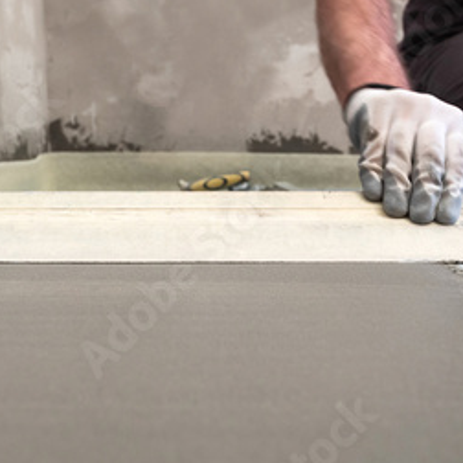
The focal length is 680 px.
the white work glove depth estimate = 672mm
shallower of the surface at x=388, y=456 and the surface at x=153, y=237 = The surface at x=388, y=456
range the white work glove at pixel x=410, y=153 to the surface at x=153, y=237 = 271mm
